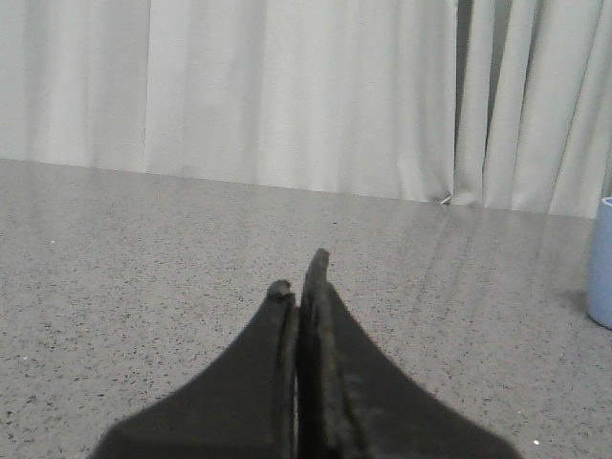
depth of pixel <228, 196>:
702 mm
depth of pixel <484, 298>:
440 mm
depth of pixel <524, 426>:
272 mm
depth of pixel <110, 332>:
318 mm
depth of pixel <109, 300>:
360 mm
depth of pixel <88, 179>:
710 mm
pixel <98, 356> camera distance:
291 mm
